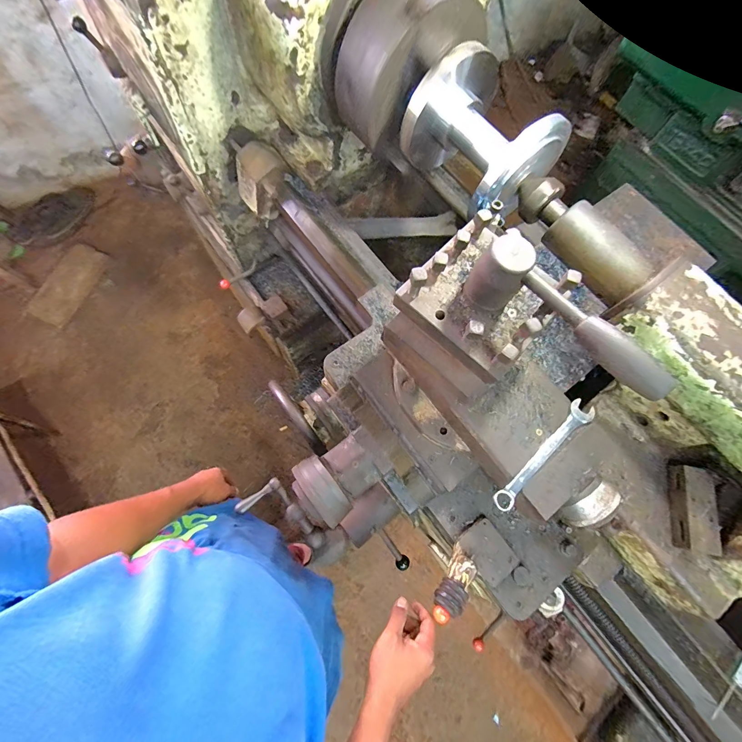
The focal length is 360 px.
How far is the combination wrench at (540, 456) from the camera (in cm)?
43.1
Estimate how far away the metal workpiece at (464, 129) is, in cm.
50.3
